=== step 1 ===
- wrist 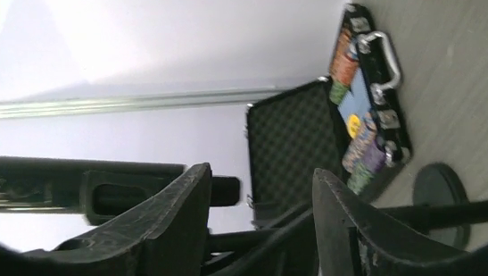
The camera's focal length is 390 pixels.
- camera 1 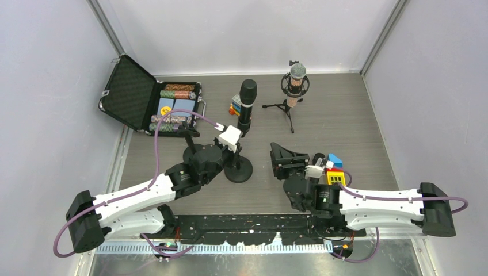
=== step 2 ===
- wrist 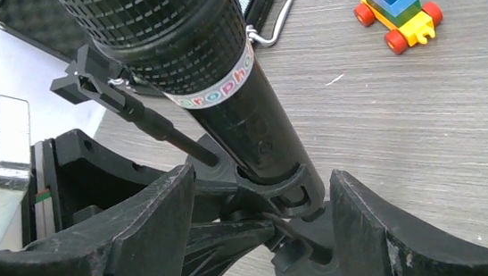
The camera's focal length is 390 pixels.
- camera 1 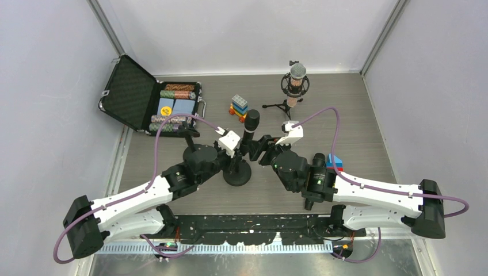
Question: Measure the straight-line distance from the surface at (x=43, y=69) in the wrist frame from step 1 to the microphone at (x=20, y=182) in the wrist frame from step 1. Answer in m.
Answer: 0.786 metres

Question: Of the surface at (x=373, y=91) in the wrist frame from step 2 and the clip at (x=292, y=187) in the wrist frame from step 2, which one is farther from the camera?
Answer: the surface at (x=373, y=91) in the wrist frame from step 2

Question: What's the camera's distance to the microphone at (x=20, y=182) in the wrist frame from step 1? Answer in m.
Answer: 0.224 metres

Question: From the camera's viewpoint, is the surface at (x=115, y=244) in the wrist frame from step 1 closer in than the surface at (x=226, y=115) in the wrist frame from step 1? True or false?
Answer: true

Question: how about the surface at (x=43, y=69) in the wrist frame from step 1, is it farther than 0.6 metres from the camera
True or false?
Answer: true

